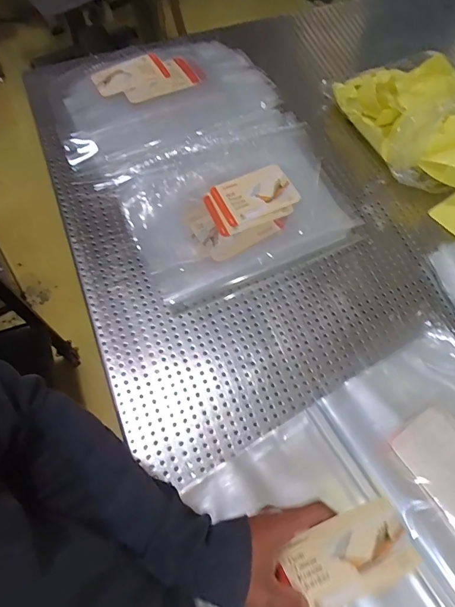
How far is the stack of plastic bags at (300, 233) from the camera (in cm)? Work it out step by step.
Opposite edges: (139, 254), (326, 177)
True span ~ 32.6 cm
Span in pixels = sqrt((326 - 139)**2 + (254 - 177)**2) = 202 px
Focal length ~ 420 px
Distance = focal length * true span / span in pixels = 420 * 32.6 / 202 = 67.8 cm
